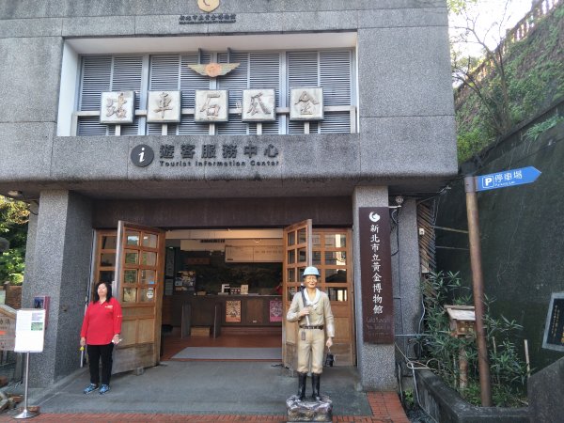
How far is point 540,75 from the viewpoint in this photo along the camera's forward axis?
10312mm

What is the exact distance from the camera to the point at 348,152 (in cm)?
680

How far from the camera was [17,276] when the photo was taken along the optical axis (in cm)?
1346

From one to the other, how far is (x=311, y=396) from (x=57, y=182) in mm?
5486

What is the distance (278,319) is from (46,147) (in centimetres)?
785

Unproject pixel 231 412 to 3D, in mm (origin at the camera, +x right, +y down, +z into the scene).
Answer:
(-716, 2858, 5805)

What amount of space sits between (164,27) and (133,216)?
367cm

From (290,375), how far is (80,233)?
15.6ft

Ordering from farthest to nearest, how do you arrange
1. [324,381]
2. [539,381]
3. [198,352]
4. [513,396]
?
[198,352], [324,381], [513,396], [539,381]

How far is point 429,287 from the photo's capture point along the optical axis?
7.43m

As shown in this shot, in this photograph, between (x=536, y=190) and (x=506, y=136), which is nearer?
(x=536, y=190)

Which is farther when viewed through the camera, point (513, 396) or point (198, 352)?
point (198, 352)

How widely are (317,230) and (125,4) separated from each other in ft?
18.1

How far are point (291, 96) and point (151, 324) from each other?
5190mm

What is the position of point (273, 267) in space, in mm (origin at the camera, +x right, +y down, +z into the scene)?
(-295, 1847, 13461)

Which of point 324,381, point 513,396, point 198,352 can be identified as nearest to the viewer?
point 513,396

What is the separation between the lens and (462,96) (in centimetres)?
1514

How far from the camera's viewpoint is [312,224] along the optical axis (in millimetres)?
7988

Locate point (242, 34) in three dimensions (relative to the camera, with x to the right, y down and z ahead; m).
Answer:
(-0.72, -3.21, 7.38)

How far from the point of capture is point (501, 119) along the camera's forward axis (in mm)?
11289

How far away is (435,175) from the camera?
6645 mm

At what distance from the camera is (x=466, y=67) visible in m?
13.2

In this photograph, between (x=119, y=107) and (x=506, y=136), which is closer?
(x=119, y=107)
